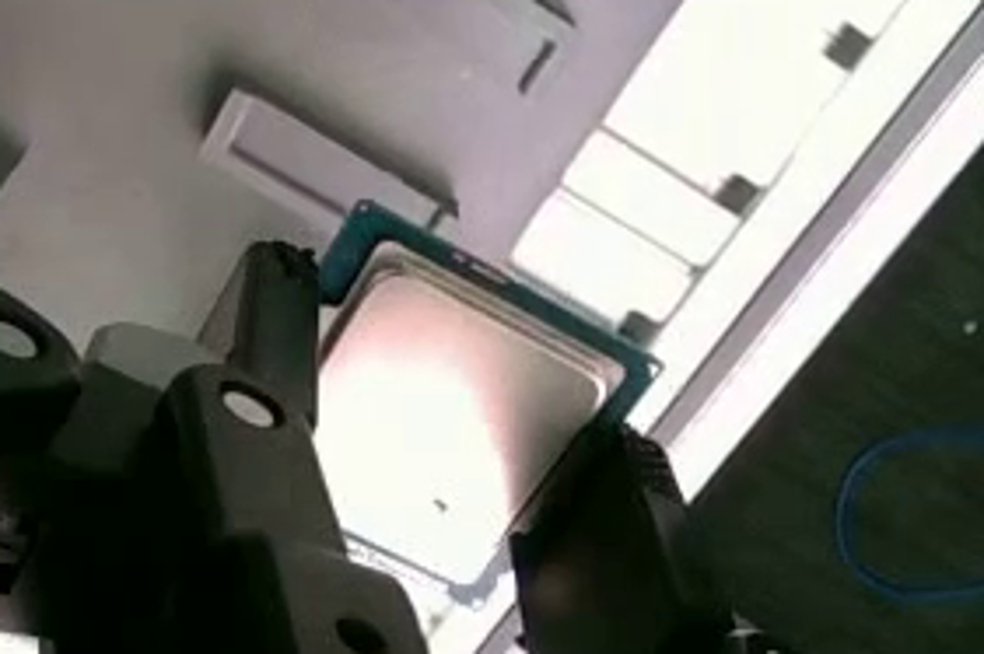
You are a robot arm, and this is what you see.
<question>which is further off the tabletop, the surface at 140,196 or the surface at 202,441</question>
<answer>the surface at 202,441</answer>
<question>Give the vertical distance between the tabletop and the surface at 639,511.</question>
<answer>7.7 inches</answer>
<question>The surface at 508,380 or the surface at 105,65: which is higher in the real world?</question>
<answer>the surface at 508,380</answer>
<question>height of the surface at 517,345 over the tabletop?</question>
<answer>7.1 inches</answer>
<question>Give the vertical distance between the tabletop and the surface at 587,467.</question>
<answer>7.3 inches</answer>
